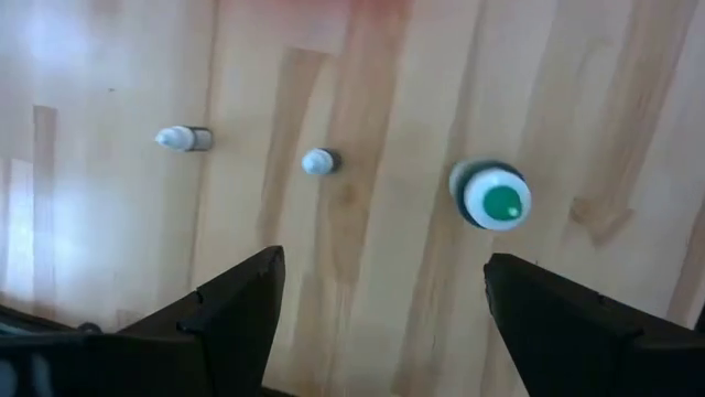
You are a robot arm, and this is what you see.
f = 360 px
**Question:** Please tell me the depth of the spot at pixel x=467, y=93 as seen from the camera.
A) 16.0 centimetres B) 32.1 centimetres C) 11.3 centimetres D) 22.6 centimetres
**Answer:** D

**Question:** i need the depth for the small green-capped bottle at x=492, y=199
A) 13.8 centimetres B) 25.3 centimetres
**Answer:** A

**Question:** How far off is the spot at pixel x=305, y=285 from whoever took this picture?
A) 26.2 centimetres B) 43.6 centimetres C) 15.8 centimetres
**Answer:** A

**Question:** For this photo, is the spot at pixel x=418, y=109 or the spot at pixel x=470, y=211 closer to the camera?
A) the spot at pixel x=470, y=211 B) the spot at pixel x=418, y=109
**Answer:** A

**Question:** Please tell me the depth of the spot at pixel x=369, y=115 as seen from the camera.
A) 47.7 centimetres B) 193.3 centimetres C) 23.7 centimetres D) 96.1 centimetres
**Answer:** C

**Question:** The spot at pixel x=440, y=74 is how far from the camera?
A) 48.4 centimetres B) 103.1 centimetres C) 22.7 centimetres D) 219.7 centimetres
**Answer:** C

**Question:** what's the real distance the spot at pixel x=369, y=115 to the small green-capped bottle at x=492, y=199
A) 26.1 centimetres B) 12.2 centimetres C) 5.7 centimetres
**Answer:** B

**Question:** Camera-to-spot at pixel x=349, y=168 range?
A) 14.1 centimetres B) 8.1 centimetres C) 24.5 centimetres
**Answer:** C

